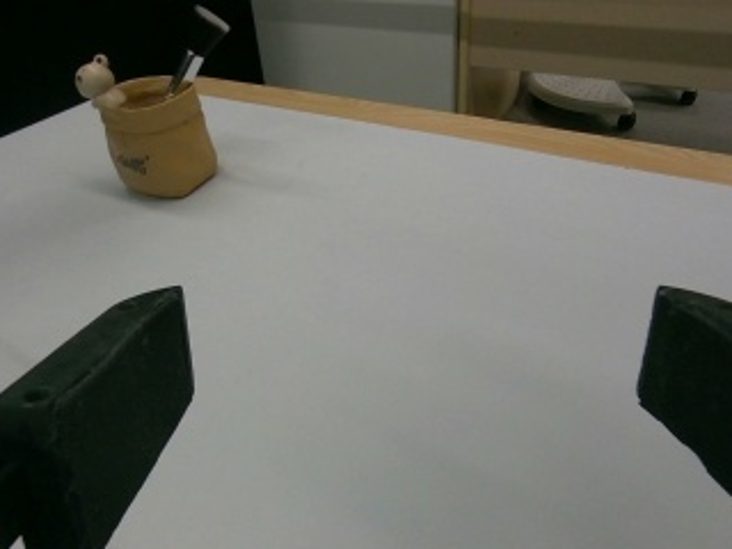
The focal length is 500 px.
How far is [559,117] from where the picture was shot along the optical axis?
1850mm

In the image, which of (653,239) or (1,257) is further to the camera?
(1,257)

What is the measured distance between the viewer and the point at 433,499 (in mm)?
200

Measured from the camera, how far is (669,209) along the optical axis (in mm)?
339

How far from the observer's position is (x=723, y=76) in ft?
3.820

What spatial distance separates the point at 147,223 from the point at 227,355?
0.168 m

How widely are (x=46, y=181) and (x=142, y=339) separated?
0.466 m

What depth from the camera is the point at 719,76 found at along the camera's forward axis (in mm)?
1170

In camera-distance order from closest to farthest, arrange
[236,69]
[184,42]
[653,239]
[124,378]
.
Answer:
[124,378]
[653,239]
[184,42]
[236,69]

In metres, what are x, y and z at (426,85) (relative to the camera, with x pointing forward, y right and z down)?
(1.531, 0.187, -0.583)

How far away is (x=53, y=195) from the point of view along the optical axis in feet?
1.412

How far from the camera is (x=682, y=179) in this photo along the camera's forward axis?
1.201 feet

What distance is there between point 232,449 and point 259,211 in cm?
20.2

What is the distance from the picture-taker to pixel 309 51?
161.3cm

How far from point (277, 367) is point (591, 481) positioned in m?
0.154

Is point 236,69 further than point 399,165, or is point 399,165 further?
point 236,69

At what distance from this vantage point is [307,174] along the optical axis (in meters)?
0.419

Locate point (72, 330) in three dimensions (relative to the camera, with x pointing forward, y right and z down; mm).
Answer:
(295, -175, 33)

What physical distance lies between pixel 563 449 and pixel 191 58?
0.361 metres

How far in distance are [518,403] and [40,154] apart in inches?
20.37

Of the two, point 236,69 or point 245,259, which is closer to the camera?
point 245,259

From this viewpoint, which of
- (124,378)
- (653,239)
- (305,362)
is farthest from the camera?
(653,239)

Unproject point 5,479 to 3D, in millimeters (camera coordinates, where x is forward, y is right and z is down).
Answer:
(56, -41, 23)
